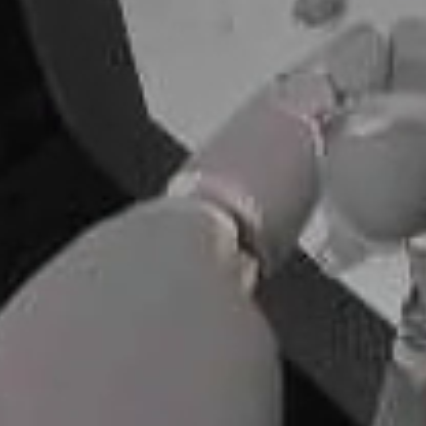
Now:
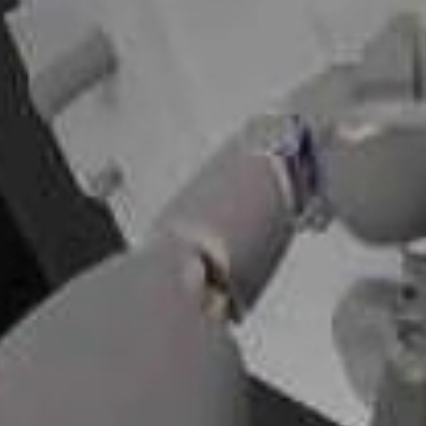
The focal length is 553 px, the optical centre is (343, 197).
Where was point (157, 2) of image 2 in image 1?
out of view
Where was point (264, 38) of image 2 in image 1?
out of view
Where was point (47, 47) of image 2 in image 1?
out of view
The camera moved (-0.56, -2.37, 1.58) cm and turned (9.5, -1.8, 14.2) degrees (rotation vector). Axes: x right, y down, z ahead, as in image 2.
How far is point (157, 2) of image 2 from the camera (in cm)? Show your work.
Match in image 1: out of view, so can't triangulate
Depth by eye: about 19.9 cm
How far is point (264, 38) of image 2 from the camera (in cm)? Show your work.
Match in image 1: out of view, so can't triangulate
Depth by eye: about 17.4 cm
